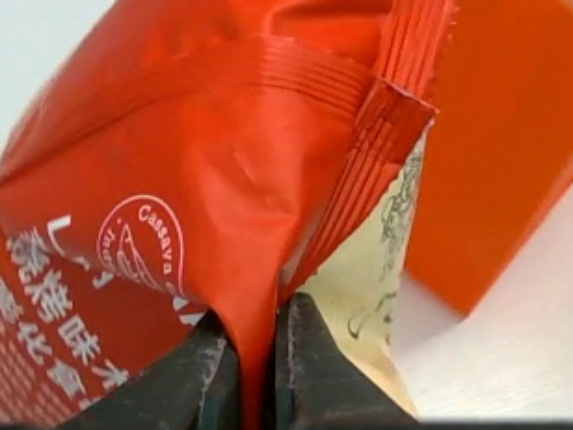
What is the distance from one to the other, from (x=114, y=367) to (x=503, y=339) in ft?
1.206

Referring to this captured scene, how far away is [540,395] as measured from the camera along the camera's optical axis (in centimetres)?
45.2

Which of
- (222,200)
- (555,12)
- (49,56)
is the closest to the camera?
(222,200)

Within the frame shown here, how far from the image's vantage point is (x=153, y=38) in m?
0.151

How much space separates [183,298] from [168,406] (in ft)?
0.125

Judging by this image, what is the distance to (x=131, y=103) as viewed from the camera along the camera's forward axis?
0.474ft

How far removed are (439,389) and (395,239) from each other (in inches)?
12.07

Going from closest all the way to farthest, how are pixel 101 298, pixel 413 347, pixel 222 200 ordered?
pixel 222 200, pixel 101 298, pixel 413 347

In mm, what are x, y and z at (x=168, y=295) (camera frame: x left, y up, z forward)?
(21, -14, 130)

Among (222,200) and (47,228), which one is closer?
(222,200)

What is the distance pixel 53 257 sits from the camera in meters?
0.154

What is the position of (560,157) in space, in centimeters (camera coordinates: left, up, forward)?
(-10.9, 2.3, 28.9)

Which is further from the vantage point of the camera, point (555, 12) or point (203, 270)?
point (555, 12)

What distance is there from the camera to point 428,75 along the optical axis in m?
0.144

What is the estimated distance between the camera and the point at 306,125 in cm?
13.3

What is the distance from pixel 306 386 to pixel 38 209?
8.4 cm

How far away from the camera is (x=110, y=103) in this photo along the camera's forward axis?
0.484ft

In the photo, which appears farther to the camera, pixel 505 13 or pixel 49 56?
pixel 49 56

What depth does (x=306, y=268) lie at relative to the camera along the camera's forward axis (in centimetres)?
13.3

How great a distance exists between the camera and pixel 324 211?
5.31 inches

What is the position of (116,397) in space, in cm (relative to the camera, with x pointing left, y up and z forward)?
(2.1, -2.2, 9.0)

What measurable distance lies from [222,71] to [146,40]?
0.080ft

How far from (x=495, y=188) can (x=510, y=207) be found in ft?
0.044
